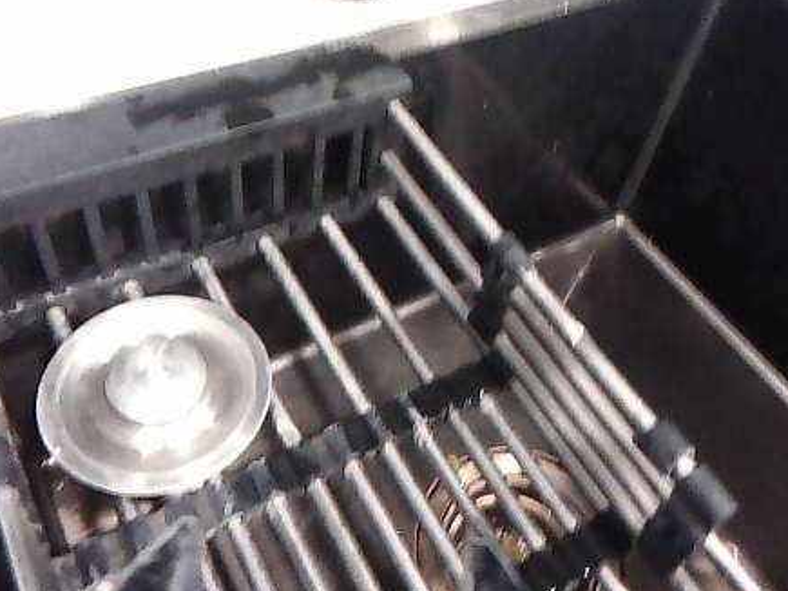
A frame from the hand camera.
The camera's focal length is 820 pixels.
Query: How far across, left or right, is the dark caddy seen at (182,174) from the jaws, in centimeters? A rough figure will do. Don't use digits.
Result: left: nine centimetres
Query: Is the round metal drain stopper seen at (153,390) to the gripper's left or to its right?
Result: left
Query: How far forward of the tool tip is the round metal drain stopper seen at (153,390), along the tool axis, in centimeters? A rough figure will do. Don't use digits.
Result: seventeen centimetres
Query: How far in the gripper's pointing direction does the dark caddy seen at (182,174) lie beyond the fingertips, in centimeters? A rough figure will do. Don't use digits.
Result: twenty-four centimetres
